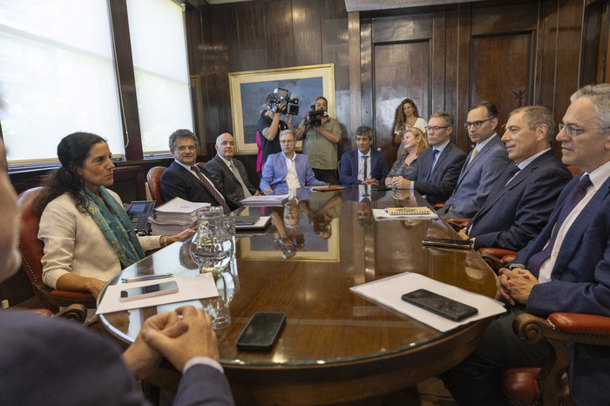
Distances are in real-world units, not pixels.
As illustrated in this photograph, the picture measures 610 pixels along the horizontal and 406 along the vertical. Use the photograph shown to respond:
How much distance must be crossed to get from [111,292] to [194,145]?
2.03m

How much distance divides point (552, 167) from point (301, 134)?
3.86 m

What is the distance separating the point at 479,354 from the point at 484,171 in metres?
1.66

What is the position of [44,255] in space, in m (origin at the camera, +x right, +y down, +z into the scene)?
(-1.01, 0.20, 1.53)

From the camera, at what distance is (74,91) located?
3287 mm

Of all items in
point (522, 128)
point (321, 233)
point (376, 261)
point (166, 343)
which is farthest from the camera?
point (522, 128)

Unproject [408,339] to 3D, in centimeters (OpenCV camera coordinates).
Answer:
(20, 26, 76)

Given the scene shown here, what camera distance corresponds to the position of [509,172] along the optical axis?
7.66 feet

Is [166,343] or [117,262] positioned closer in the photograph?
[166,343]

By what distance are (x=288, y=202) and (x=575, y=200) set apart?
5.13 feet

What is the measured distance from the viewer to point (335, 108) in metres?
5.63

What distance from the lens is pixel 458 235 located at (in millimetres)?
1576

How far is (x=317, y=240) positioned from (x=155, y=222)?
1106 mm

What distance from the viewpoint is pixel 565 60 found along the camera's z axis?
188 inches

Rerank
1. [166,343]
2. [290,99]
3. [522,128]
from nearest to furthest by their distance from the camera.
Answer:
[166,343]
[522,128]
[290,99]

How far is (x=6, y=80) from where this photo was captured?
105 inches

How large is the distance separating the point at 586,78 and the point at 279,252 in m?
4.75

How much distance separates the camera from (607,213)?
1187mm

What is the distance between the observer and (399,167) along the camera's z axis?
14.0ft

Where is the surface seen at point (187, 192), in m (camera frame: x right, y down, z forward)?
(-0.83, -0.08, 2.81)

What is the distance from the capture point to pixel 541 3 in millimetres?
4949

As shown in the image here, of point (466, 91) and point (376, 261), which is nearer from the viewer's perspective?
point (376, 261)

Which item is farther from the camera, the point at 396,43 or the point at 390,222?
the point at 396,43
